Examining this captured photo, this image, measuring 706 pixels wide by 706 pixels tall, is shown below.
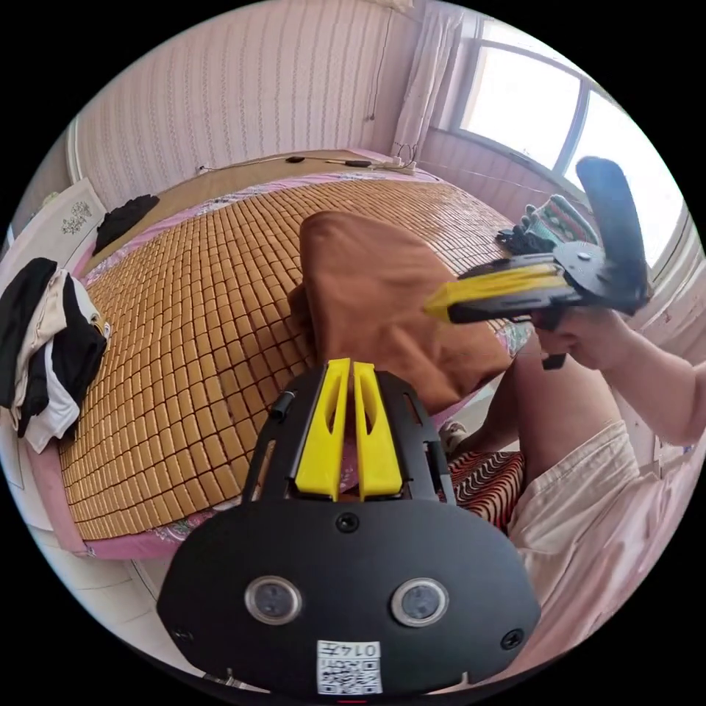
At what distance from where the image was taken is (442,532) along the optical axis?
0.042 metres

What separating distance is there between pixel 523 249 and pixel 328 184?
86.8 cm

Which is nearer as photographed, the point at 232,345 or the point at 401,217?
the point at 232,345

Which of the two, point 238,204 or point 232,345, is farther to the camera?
point 238,204

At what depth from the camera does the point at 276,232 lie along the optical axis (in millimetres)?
507

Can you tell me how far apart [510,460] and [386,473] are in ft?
1.277

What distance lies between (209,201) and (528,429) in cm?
138.7

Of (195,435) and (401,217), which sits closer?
(195,435)

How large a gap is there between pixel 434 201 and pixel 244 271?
2.995 feet

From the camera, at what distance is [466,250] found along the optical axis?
22.28 inches

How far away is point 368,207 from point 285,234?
0.336 m

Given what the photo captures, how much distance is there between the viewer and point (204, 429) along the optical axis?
25.1cm

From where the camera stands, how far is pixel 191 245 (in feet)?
1.548

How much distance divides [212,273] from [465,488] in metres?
0.704

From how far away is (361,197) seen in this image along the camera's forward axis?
677mm

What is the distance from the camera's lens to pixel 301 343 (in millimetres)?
337

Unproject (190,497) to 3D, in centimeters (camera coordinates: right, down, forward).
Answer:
(-23.4, 19.6, 19.9)

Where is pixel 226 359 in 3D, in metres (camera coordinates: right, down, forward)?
(-0.214, -0.001, 0.308)

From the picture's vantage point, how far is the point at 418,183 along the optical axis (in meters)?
0.909

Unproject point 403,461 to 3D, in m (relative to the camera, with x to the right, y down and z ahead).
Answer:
(0.018, 0.036, 0.068)

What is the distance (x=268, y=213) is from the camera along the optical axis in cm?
56.6

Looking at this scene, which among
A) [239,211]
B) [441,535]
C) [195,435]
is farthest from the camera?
[239,211]

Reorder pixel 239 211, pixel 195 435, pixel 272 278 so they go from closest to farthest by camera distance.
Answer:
pixel 195 435
pixel 272 278
pixel 239 211
